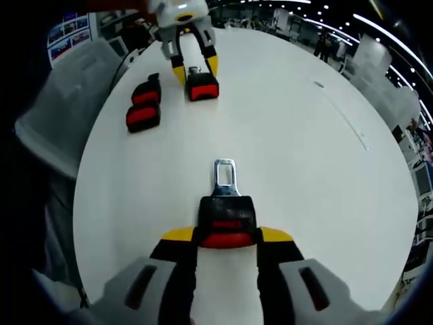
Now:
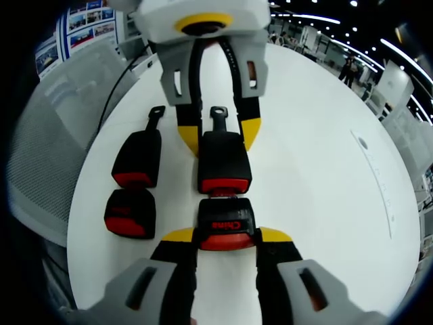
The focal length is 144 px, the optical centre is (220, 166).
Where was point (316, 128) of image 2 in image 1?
[269, 73]
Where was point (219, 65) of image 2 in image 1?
[193, 47]
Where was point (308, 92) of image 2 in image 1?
[267, 56]
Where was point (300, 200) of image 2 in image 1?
[256, 101]
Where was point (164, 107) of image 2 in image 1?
[157, 73]
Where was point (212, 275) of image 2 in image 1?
[201, 139]
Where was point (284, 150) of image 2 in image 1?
[242, 82]
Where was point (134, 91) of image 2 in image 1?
[130, 72]
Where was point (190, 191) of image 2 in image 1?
[182, 102]
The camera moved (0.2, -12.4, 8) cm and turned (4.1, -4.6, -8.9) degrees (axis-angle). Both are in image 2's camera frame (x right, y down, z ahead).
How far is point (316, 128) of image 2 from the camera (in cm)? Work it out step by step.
Match in image 1: (269, 73)
Lens distortion: too large to triangulate
Depth: about 22.7 cm
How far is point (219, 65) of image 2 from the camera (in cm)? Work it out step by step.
Match in image 1: (193, 47)
Lens distortion: too large to triangulate
Depth: about 36.9 cm
